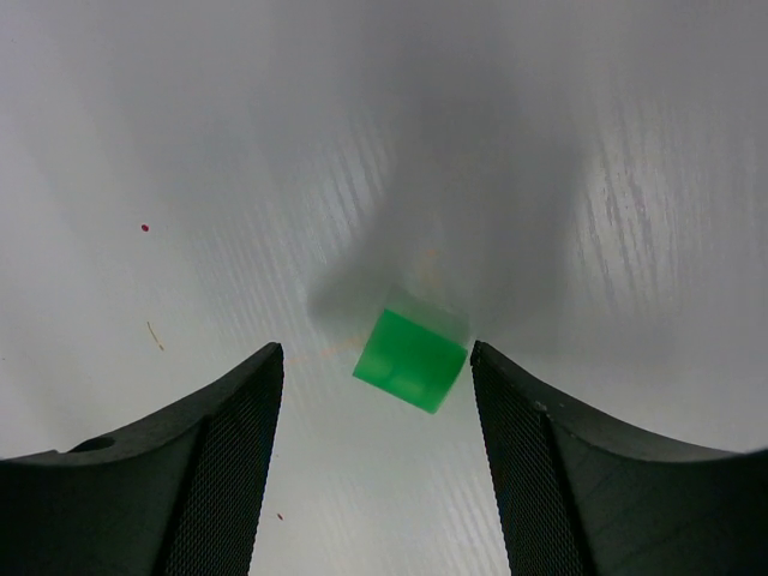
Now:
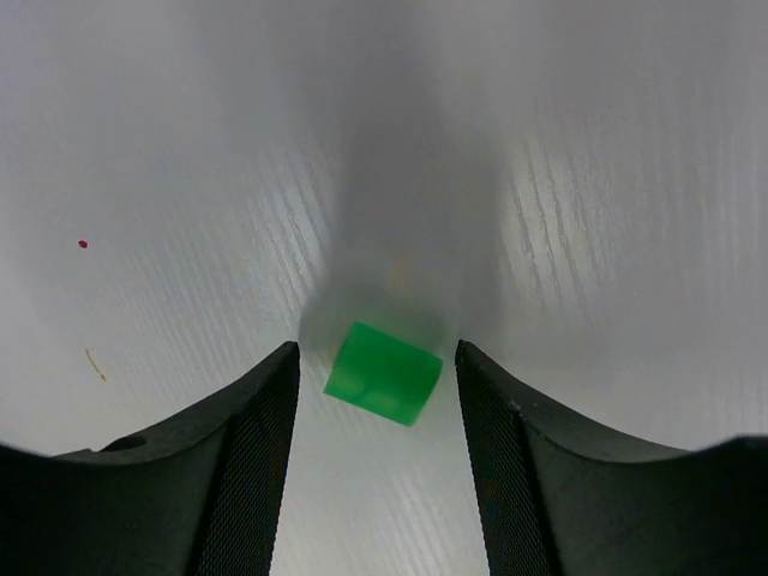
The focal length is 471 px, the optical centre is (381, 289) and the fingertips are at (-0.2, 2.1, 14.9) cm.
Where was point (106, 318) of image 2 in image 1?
[163, 295]
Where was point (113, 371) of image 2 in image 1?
[170, 342]
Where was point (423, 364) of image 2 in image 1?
[447, 353]
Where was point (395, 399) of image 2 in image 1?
[419, 385]
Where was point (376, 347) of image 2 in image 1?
[402, 334]
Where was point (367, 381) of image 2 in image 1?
[393, 365]
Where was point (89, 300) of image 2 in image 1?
[148, 278]
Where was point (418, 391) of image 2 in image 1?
[441, 380]
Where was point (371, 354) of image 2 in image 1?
[397, 340]
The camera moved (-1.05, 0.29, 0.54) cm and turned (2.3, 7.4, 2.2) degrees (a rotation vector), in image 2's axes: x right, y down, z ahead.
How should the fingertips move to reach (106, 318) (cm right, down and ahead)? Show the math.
In image 1: (163, 295)
Lens distortion: small
With the camera's turn undone = (163, 295) rotated by (-2.3, -7.4, -2.2) degrees = (84, 325)
Disparity in x = 84 − 106 = -22 px
Pixels from centre = 84 − 381 = -297 px
Depth = (focal length × move right − pixels from centre × move ahead) / disparity = (471 × (-1.05) − (-297) × 0.54) / (-22) = (-494.55 − (-160.38)) / (-22) = -334.17 / (-22) = 15.2 cm
Right of the camera = (x − centre x) × depth / focal length = (106 − 381) × 15.2 / 471 = -8.9 cm
Down from the camera = (y − centre y) × depth / focal length = (318 − 289) × 15.2 / 471 = 0.9 cm
Offset = (right, down, depth) − fingertips = (-8.9, 0.9, 15.2) − (-0.2, 2.1, 14.9) = (-8.7, -1.2, 0.3) cm
Would closing now pinch that exact spot? no
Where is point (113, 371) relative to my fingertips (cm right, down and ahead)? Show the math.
In image 1: (170, 342)
Lens distortion: small
With the camera's turn undone = (170, 342) rotated by (-2.3, -7.4, -2.2) degrees = (93, 376)
Disparity in x = 93 − 113 = -20 px
Pixels from centre = 93 − 381 = -288 px
Depth = (focal length × move right − pixels from centre × move ahead) / disparity = (471 × (-1.05) − (-288) × 0.54) / (-20) = (-494.55 − (-155.52)) / (-20) = -339.03 / (-20) = 17.0 cm
Right of the camera ≈ -9.9 cm
Down from the camera ≈ 3.0 cm
Offset = (right, down, depth) − fingertips = (-9.9, 3.0, 17.0) − (-0.2, 2.1, 14.9) = (-9.7, 0.9, 2.1) cm
Would closing now pinch that exact spot? no
